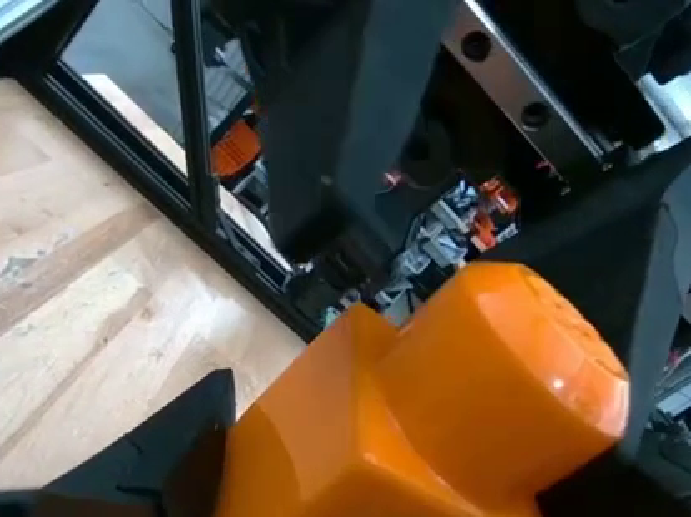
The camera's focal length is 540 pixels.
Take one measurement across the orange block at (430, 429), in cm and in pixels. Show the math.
Physical size ≈ 5.8 cm
Endpoints: (231, 431), (621, 429)
Size in pixels = √((621 - 231)² + (431 - 429)²) = 390 px
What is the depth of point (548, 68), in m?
0.119
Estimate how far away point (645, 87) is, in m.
0.125
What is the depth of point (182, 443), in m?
0.074
